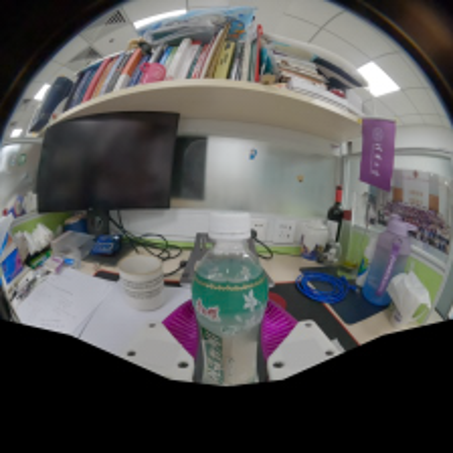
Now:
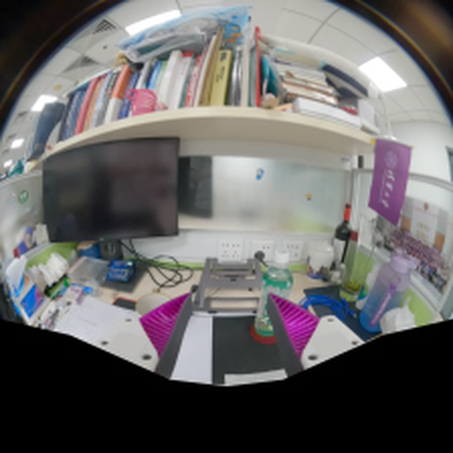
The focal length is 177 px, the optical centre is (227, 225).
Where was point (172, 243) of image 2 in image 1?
[162, 220]
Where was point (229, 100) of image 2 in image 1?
[230, 78]
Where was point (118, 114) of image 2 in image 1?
[126, 86]
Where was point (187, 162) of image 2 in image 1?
[183, 143]
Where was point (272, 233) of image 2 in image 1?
[264, 213]
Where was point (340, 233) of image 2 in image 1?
[333, 215]
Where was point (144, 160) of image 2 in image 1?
[143, 131]
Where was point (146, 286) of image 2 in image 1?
[131, 261]
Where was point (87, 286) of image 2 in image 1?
[69, 257]
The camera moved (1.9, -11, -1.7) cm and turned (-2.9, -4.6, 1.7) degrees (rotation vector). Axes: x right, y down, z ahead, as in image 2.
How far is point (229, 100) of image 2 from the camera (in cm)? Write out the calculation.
Same point in image 1: (230, 78)
Lens distortion: too large to triangulate
Estimated depth ≈ 35.7 cm
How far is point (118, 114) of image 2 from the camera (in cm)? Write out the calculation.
Same point in image 1: (126, 86)
Lens distortion: too large to triangulate
Estimated depth ≈ 37.1 cm
